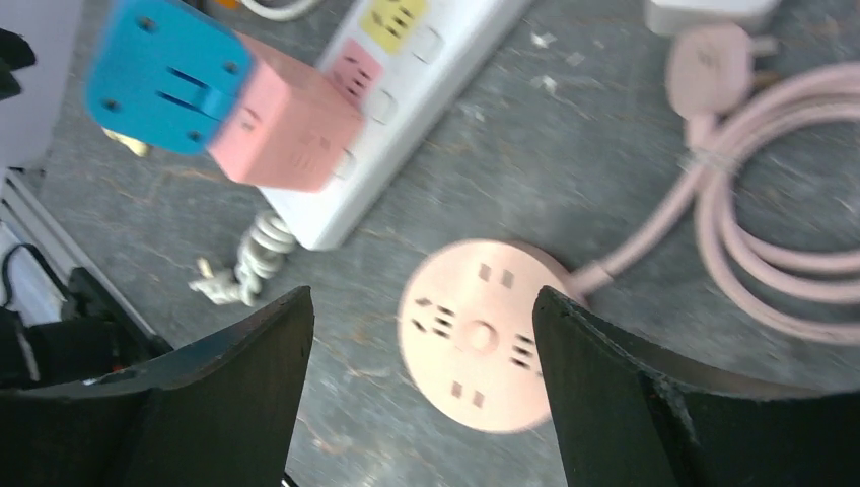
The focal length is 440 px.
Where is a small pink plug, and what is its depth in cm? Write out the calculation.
Position in the image: (715, 53)
Edges: (678, 36), (742, 103)
Apparent size = √((742 - 678)² + (103 - 36)²) = 93 px
Real size ≈ 4.0 cm
Depth = focal length × real size / apparent size = 440 × 4.0 / 93 = 18.9 cm
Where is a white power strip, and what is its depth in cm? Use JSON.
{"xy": [410, 48], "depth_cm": 24.3}
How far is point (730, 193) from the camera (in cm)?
18.5
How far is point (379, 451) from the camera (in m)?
0.30
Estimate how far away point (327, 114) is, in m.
0.23
